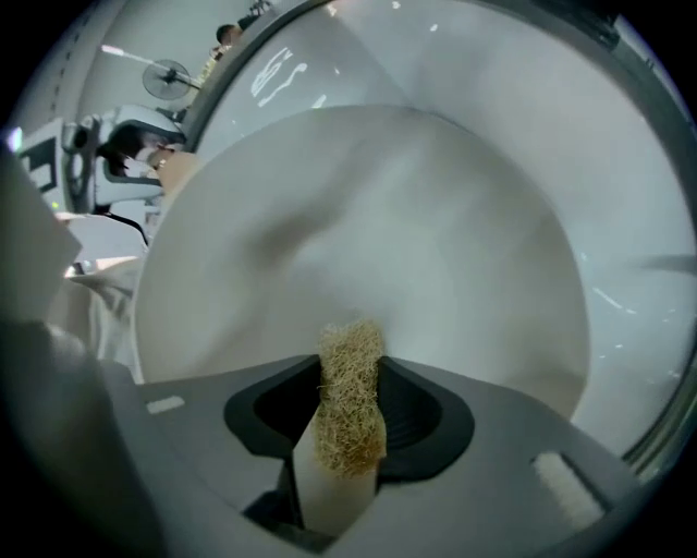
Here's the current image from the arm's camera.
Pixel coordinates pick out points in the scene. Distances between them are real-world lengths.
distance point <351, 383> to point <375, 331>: 0.03 m.
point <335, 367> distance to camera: 0.09 m.
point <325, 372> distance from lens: 0.09 m.
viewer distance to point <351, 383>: 0.09 m.
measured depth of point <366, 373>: 0.09 m.
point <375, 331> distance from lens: 0.10 m.
